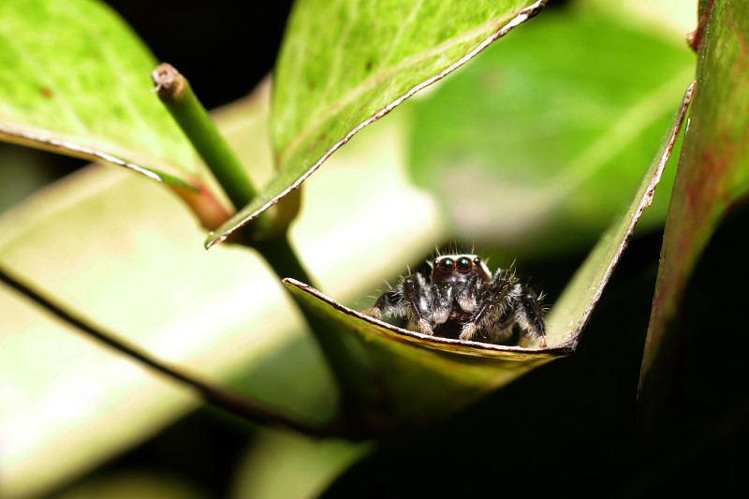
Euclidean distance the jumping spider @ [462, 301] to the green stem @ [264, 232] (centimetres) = 1.4
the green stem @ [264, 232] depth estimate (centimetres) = 6.7
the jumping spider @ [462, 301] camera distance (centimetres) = 7.1
